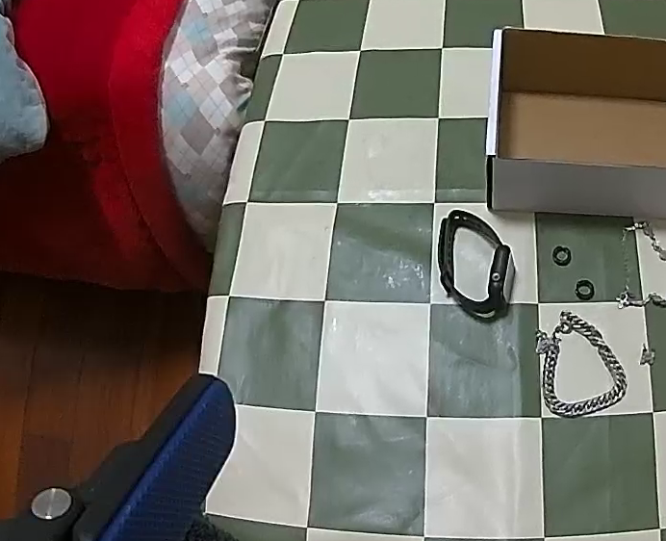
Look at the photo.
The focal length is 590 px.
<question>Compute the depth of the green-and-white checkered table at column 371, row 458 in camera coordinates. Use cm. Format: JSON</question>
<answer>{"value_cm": 37.2}</answer>
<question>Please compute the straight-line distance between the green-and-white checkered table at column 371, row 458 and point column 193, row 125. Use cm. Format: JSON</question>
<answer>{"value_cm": 33.6}</answer>
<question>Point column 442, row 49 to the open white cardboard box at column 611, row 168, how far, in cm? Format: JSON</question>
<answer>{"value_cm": 21.7}</answer>
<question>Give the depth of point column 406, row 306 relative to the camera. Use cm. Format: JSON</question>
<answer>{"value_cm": 40.7}</answer>
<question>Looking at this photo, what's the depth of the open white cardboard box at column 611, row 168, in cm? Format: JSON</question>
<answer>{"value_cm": 34.1}</answer>
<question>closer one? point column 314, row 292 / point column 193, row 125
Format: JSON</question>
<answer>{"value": "point column 314, row 292"}</answer>
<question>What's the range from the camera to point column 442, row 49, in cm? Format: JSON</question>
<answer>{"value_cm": 49.1}</answer>
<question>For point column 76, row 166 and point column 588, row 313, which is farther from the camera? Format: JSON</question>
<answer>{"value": "point column 76, row 166"}</answer>
